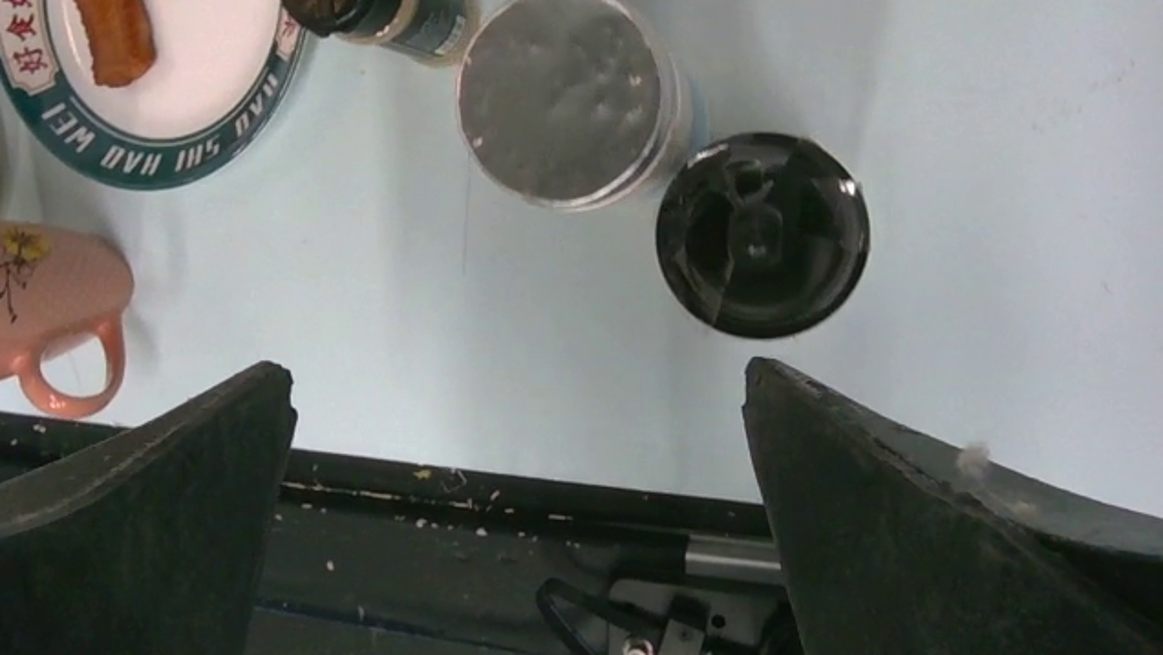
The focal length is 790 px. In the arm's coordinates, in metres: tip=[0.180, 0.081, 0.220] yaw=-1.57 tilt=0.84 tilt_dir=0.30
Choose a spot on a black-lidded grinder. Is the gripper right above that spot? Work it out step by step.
Black-lidded grinder: pixel (761, 233)
Where the gripper would land: (665, 280)
Error right in the image ≈ 0.042 m
Error up in the image ≈ 0.025 m
Image right, in the arm's axes = (cos(yaw), sin(yaw)) = (cos(-1.57), sin(-1.57)) = (0.001, -1.000)
Image up, in the arm's axes = (-sin(yaw), cos(yaw)) = (1.000, 0.001)
Move = error right * image right + error up * image up = 0.042 * (0.001, -1.000) + 0.025 * (1.000, 0.001) = (0.025, -0.042) m
New position = tip + move = (0.180, 0.081) + (0.025, -0.042) = (0.205, 0.039) m
Length of the move = sqrt(0.025^2 + (-0.042)^2) = 0.049 m
Lined up (within 0.02 m)? 0.049 >= 0.02, so no
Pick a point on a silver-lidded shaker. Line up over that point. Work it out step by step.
Silver-lidded shaker: pixel (569, 96)
Where the gripper would land: (665, 280)
Error right in the image ≈ -0.006 m
Error up in the image ≈ 0.060 m
Image right, in the arm's axes = (cos(yaw), sin(yaw)) = (cos(-1.57), sin(-1.57)) = (0.001, -1.000)
Image up, in the arm's axes = (-sin(yaw), cos(yaw)) = (1.000, 0.001)
Move = error right * image right + error up * image up = -0.006 * (0.001, -1.000) + 0.060 * (1.000, 0.001) = (0.060, 0.006) m
New position = tip + move = (0.180, 0.081) + (0.060, 0.006) = (0.240, 0.087) m
Length of the move = sqrt(0.060^2 + 0.006^2) = 0.060 m
Already lined up (within 0.02 m)? 0.060 >= 0.02, so no
